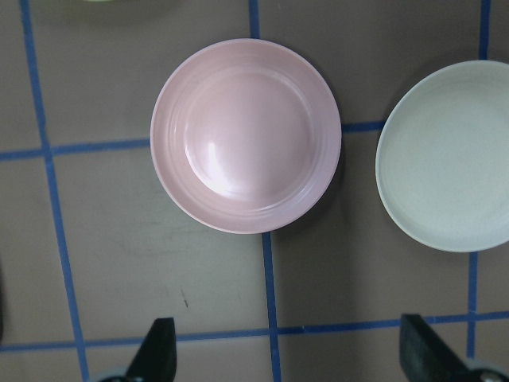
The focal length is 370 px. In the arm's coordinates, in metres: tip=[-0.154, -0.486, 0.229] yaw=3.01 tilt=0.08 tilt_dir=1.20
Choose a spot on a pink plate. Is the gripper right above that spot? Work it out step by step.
Pink plate: pixel (247, 135)
Where the gripper would land: (272, 200)
Offset right in the image ≈ -0.027 m
Offset up in the image ≈ 0.073 m
Image right, in the arm's axes = (cos(yaw), sin(yaw)) = (cos(3.01), sin(3.01)) = (-0.991, 0.131)
Image up, in the arm's axes = (-sin(yaw), cos(yaw)) = (-0.131, -0.991)
Move = offset right × image right + offset up × image up = -0.027 × (-0.991, 0.131) + 0.073 × (-0.131, -0.991) = (0.017, -0.076) m
Target = tip + move = (-0.154, -0.486) + (0.017, -0.076) = (-0.137, -0.562) m
Distance to move = √(0.017² + (-0.076)²) = 0.078 m
Lined up (within 0.02 m)? 0.078 ≥ 0.02, so no
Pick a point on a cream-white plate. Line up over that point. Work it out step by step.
Cream-white plate: pixel (448, 159)
Where the gripper would land: (272, 200)
Offset right in the image ≈ 0.193 m
Offset up in the image ≈ 0.047 m
Image right, in the arm's axes = (cos(yaw), sin(yaw)) = (cos(3.01), sin(3.01)) = (-0.991, 0.131)
Image up, in the arm's axes = (-sin(yaw), cos(yaw)) = (-0.131, -0.991)
Move = offset right × image right + offset up × image up = 0.193 × (-0.991, 0.131) + 0.047 × (-0.131, -0.991) = (-0.197, -0.021) m
Target = tip + move = (-0.154, -0.486) + (-0.197, -0.021) = (-0.351, -0.507) m
Distance to move = √((-0.197)² + (-0.021)²) = 0.198 m
Lined up to begin with (within 0.02 m)? 0.198 ≥ 0.02, so no
